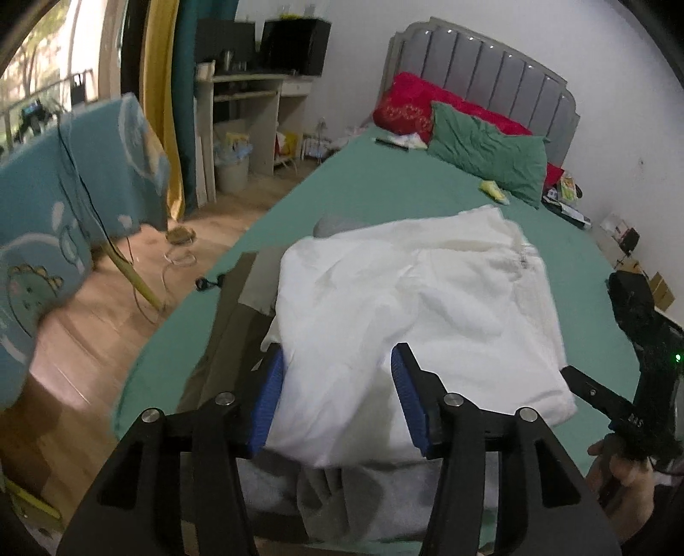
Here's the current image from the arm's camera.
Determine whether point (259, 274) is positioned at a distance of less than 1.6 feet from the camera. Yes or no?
Yes

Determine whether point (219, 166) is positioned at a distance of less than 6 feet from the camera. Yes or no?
Yes

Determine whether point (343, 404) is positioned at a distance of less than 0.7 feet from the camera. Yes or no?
Yes

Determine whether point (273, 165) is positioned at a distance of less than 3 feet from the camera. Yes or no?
No

